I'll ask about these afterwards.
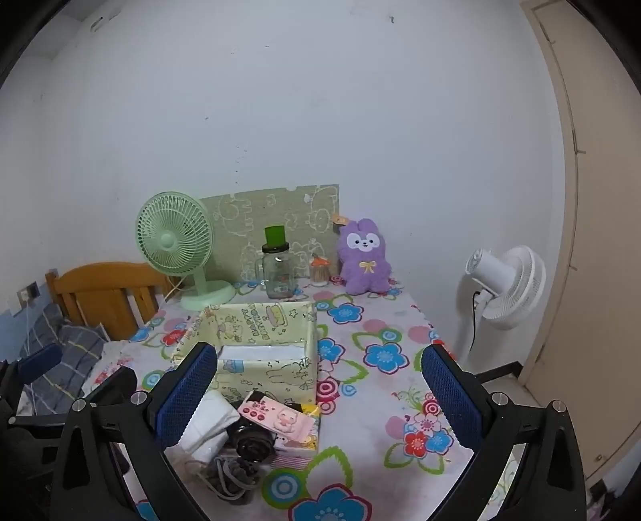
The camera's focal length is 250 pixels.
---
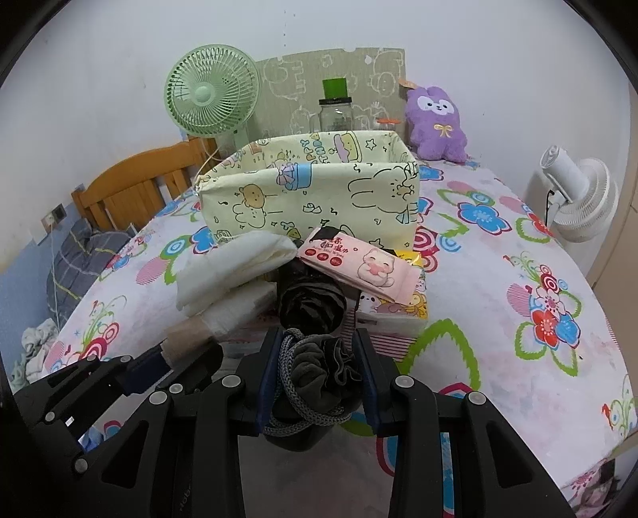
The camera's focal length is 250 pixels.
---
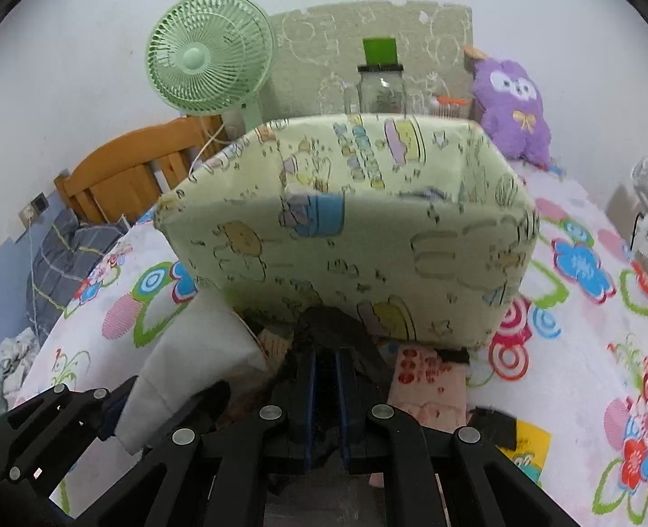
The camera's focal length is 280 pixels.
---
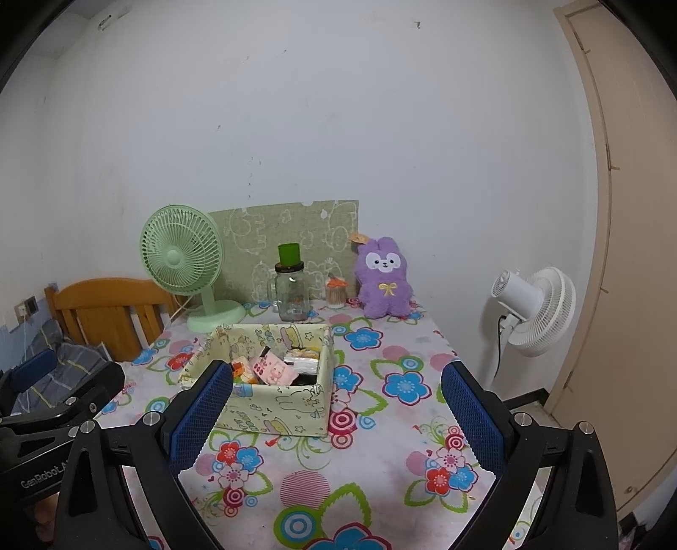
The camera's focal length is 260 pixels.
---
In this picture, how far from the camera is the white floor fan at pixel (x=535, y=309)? 0.593 m
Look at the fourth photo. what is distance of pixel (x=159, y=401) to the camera 0.353 m
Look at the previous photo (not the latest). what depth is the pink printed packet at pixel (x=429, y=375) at 0.129 m
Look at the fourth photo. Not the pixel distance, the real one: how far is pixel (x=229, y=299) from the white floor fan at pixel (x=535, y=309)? 0.929 m
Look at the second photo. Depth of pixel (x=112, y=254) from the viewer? 0.683 m
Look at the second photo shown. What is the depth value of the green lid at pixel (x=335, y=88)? 0.404 m
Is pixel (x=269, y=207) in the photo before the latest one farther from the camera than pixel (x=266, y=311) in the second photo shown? nope
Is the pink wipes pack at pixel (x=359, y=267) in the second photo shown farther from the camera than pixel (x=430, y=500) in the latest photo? nope
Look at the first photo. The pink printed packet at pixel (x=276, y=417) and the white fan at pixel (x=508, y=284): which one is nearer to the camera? the pink printed packet
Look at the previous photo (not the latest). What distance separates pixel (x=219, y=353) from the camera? 0.108 m
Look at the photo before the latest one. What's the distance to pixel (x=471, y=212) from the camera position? 0.091 m
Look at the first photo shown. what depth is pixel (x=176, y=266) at 0.530 m
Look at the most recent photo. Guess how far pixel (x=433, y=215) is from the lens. 0.701 m
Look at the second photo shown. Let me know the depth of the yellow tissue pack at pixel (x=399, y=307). 0.158 m
